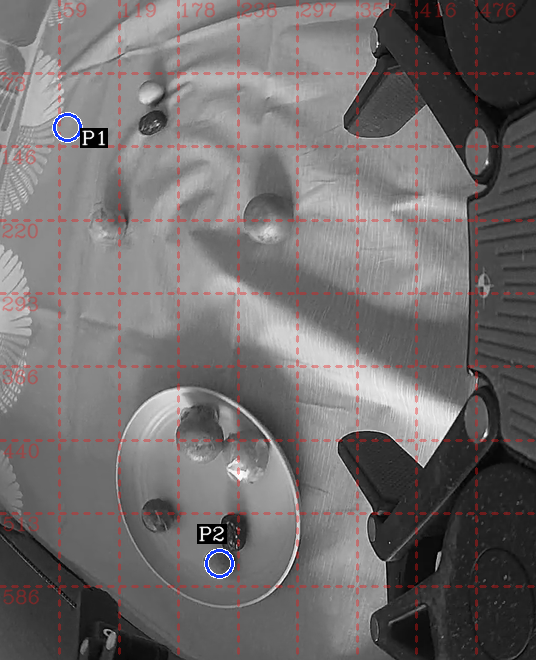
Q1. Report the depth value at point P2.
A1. 13.3 inches

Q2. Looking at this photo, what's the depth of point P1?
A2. 19.2 inches

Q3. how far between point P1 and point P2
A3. 20.2 inches

